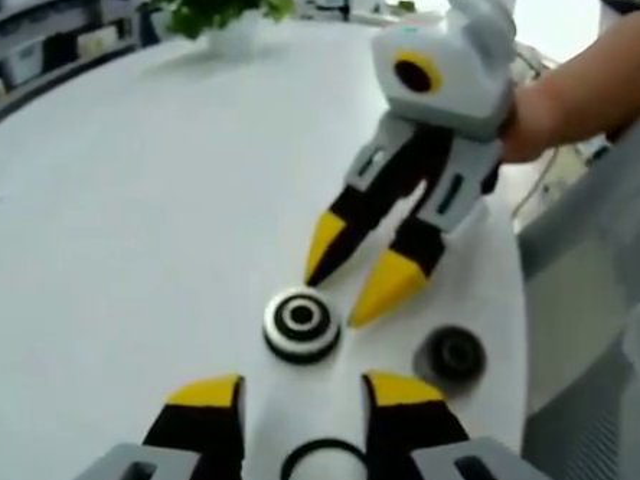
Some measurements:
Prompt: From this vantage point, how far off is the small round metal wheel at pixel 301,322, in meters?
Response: 0.161 m, roughly.

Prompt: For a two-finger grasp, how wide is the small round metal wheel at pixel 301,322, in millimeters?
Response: The small round metal wheel at pixel 301,322: about 41 mm.

